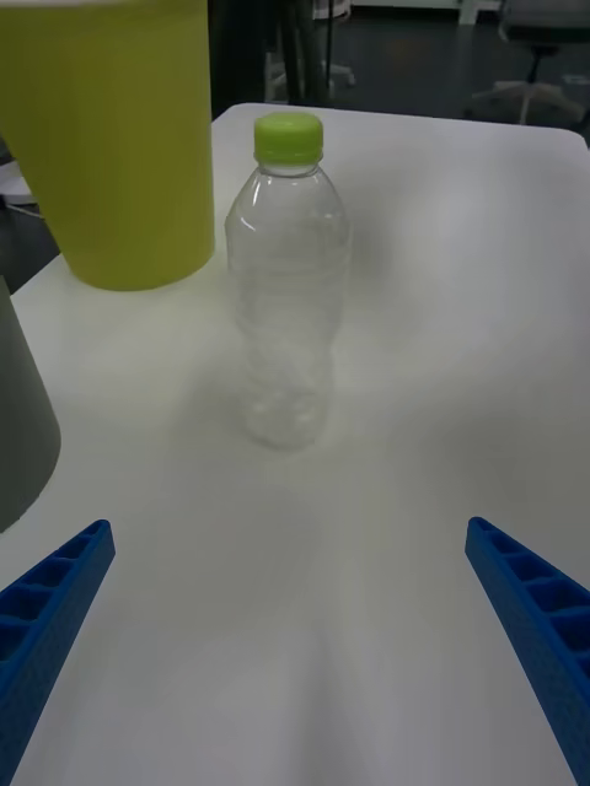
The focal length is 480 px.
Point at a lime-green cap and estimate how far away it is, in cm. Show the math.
Location: (275, 138)
Endpoints: (255, 138), (322, 138)
Apparent size = 322 − 255 = 67 px
Real size ≈ 3.0 cm
Depth = focal length × real size / apparent size = 480 × 3.0 / 67 = 21.5 cm
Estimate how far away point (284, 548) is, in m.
0.290
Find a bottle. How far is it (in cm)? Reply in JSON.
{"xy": [288, 241], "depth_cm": 22.6}
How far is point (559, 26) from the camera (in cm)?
252.4
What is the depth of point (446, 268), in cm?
49.9
